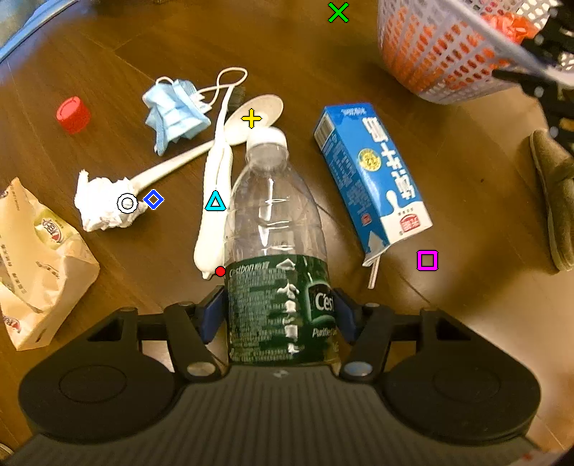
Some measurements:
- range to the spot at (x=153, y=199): 205 millimetres
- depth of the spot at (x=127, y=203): 171 millimetres
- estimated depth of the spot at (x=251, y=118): 222 millimetres
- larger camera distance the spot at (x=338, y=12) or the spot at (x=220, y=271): the spot at (x=338, y=12)
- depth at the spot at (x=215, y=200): 196 millimetres
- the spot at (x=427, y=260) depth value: 222 millimetres
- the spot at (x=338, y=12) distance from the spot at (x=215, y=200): 398 millimetres
